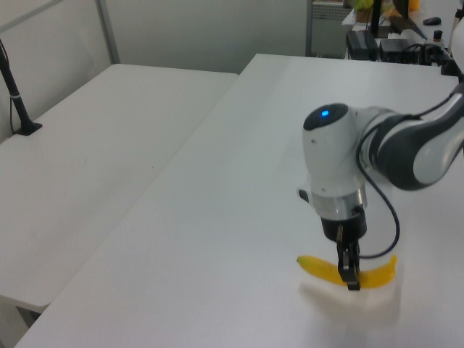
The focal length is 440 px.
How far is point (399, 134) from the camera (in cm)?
62.8
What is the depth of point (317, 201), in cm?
72.7
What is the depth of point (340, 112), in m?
0.66
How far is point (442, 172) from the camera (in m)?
0.62
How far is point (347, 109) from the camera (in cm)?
66.0
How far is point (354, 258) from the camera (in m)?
0.78
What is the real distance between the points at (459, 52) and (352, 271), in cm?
38.8
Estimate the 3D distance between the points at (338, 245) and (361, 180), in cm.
12.5
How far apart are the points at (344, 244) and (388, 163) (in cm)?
18.7
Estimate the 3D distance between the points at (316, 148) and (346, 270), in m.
0.22
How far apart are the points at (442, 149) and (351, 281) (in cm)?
29.2
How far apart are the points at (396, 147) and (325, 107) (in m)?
0.13
